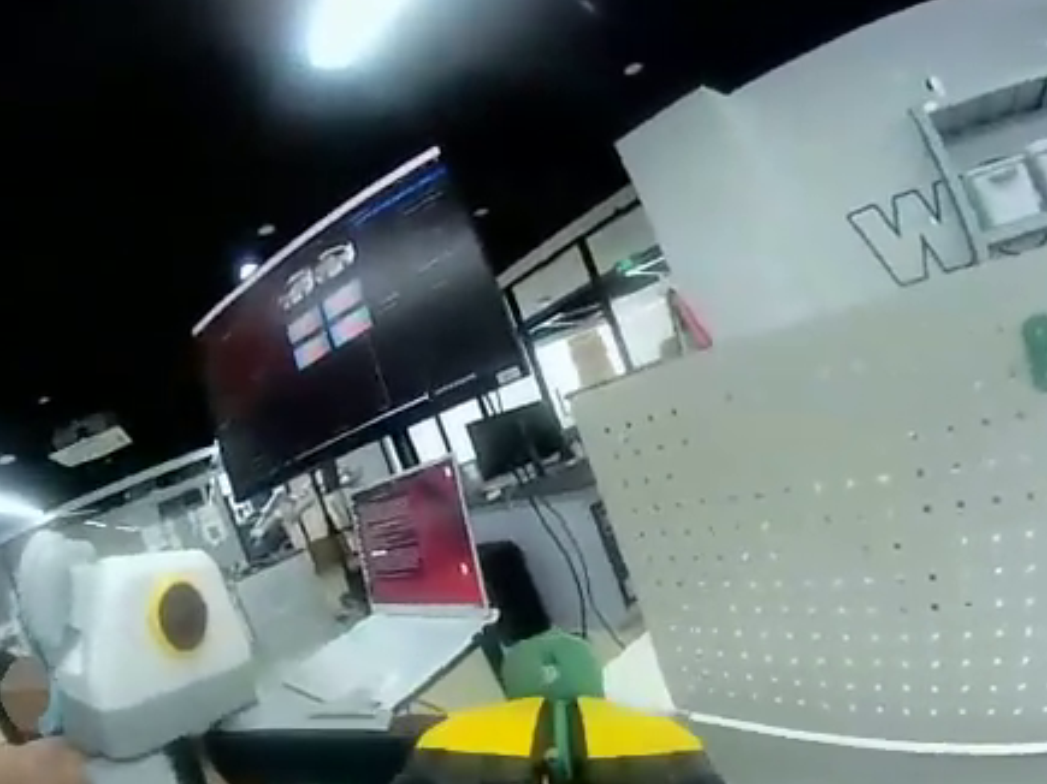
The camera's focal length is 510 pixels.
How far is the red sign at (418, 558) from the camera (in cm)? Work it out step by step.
True size ≈ 23.2 cm
Endpoints: (398, 476), (432, 611)
Apparent size = sqrt((432 - 398)^2 + (611 - 476)^2) = 139 px
Distance = focal length * true size / apparent size = 510 * 23.2 / 139 = 85.1 cm
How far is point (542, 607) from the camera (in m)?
2.786
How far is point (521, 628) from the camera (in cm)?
271.1
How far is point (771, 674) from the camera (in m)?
0.404
